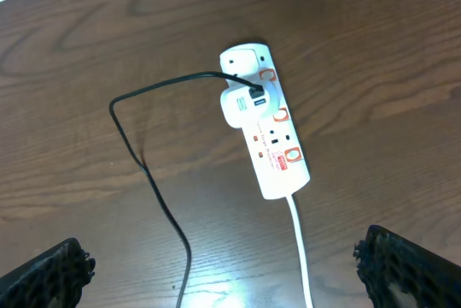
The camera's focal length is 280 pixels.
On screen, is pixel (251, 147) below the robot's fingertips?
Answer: no
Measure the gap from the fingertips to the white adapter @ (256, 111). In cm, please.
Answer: 25.8 centimetres
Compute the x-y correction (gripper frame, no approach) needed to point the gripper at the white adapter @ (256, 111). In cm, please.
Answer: right by 4.8 centimetres; down by 2.3 centimetres
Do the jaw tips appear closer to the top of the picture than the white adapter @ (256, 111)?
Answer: no
